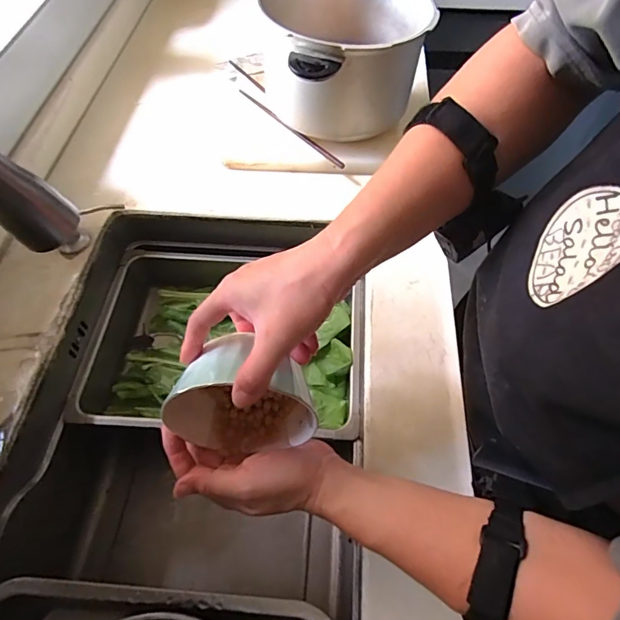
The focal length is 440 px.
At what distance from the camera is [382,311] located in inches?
20.82

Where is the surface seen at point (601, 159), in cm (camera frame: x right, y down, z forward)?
(15.8, -8.2, 22.7)

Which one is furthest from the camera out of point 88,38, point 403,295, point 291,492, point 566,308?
point 88,38

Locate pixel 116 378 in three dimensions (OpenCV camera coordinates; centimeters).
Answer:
(-27.6, 9.5, 64.2)

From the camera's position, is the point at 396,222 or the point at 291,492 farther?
the point at 291,492

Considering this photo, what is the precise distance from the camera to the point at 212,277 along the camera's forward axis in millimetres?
700

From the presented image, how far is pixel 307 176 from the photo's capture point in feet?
2.114

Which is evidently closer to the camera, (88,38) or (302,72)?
(302,72)

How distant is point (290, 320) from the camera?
29.9 cm

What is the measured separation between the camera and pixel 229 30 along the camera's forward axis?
2.706ft

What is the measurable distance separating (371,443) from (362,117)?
420mm

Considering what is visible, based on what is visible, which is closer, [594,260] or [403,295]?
[594,260]

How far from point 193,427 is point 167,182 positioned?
0.403 m

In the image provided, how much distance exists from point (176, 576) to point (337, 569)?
0.202 metres

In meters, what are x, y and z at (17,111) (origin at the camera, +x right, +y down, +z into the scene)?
(-0.522, -0.357, 0.772)

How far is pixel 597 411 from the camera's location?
0.624 ft

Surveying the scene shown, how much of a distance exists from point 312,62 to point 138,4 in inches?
23.90

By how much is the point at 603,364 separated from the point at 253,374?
0.665 ft

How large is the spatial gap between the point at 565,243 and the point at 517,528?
0.193 metres

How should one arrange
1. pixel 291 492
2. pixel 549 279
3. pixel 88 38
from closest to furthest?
pixel 549 279
pixel 291 492
pixel 88 38

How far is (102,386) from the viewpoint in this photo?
2.027 ft

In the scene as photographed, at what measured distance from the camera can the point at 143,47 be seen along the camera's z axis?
2.769 ft

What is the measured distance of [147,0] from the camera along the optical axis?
880 mm
